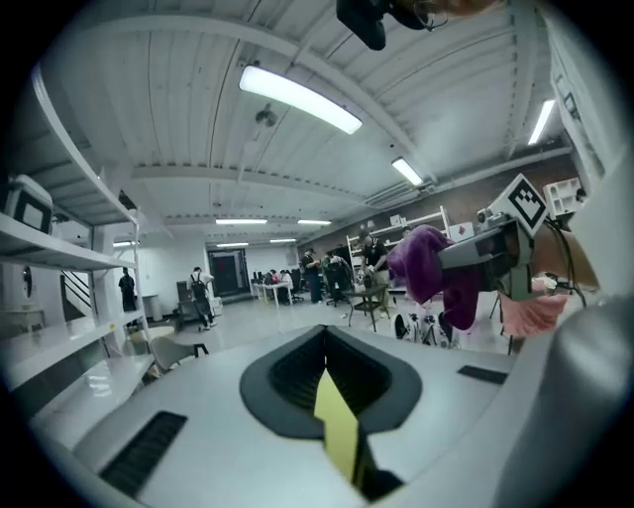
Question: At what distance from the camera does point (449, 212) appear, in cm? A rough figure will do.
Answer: Somewhere near 312 centimetres.

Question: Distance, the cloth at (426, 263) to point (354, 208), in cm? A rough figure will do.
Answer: They're about 487 centimetres apart.

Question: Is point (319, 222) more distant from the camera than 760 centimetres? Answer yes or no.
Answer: no

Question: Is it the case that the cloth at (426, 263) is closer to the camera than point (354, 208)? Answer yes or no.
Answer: yes

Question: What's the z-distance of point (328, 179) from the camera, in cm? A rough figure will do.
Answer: 297 centimetres or so.

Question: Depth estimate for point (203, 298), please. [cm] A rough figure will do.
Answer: 309 centimetres from the camera.

